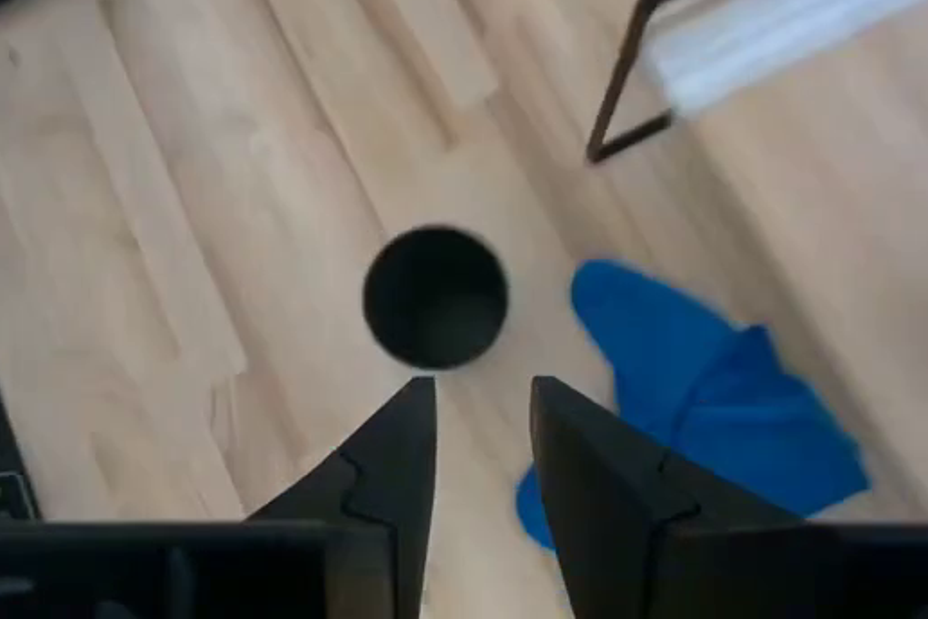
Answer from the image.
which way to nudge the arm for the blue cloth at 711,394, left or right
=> Right
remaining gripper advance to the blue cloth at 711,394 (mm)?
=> 239 mm
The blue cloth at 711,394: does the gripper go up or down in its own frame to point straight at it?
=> Down
